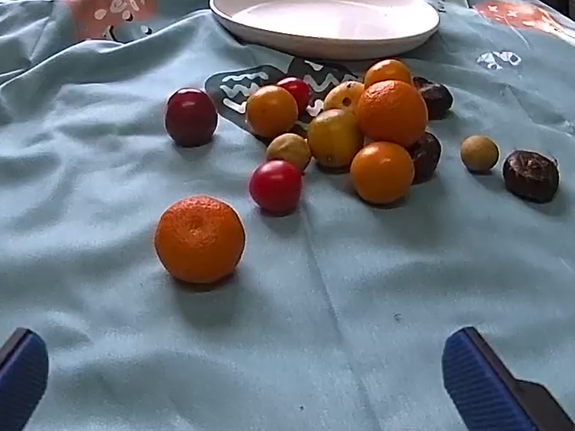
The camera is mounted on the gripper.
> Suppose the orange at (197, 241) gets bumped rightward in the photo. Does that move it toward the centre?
yes
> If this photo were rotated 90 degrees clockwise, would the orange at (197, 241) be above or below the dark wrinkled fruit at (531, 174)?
above
